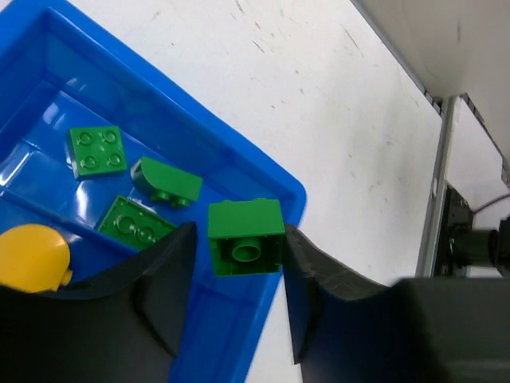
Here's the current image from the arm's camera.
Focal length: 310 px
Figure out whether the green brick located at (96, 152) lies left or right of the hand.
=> left
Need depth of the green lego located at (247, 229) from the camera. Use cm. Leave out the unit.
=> 13.4
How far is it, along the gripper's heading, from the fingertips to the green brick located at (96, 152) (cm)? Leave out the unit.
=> 7.2
